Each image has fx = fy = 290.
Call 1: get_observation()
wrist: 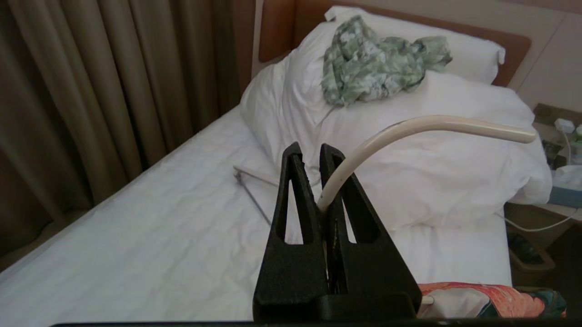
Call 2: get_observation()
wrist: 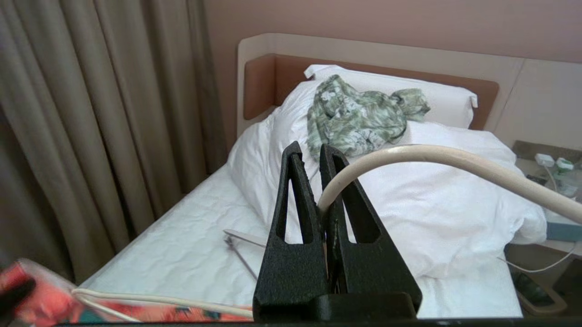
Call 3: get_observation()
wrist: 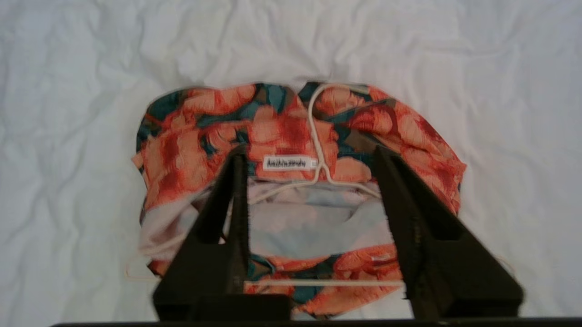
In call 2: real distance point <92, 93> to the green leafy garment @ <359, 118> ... 1.251 metres
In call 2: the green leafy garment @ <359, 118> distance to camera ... 0.928 metres
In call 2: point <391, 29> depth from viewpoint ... 1.479 metres
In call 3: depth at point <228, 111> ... 0.340 metres
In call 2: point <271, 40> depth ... 1.715 metres
